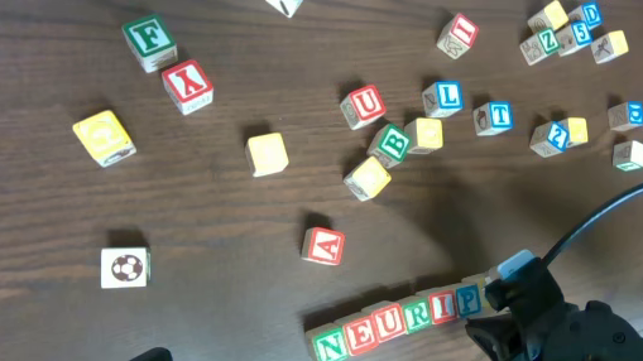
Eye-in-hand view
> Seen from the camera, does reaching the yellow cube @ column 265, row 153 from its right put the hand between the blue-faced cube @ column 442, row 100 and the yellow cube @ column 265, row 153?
yes
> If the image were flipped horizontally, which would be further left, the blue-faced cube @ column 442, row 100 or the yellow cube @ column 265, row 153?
the blue-faced cube
